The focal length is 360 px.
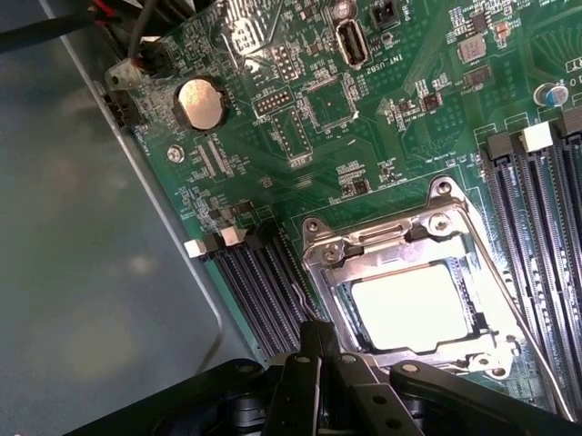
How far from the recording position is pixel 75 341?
0.118 m

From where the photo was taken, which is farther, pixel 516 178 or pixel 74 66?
pixel 74 66

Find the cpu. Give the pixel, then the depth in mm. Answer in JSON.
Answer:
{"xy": [409, 306], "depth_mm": 156}

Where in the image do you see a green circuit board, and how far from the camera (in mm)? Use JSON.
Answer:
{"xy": [364, 117], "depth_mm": 137}

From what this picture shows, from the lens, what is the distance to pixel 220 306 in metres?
0.190

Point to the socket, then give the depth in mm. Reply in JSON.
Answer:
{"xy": [321, 259], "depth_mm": 161}

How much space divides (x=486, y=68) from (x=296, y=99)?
6.8cm

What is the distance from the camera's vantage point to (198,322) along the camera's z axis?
17.5 cm

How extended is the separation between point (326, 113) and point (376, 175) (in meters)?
0.032

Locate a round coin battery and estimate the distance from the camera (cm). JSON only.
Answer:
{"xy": [200, 103], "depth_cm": 14.6}

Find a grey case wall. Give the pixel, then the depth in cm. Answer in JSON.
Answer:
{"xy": [81, 272], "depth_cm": 12.7}

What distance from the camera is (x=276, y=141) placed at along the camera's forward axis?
150 mm

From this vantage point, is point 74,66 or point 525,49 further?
point 74,66

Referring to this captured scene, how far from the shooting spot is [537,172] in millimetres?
124

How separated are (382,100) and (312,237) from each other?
6.5 centimetres

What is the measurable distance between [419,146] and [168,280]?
4.84 inches

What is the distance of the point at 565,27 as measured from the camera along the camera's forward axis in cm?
11.1

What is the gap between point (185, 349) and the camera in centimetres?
16.2

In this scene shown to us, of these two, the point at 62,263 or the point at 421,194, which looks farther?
the point at 421,194

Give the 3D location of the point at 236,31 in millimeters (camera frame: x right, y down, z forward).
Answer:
(-21, -73, 136)

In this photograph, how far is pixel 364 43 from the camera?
4.51 inches

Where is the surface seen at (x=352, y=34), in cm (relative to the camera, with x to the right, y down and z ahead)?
(2.0, -6.1, 11.5)
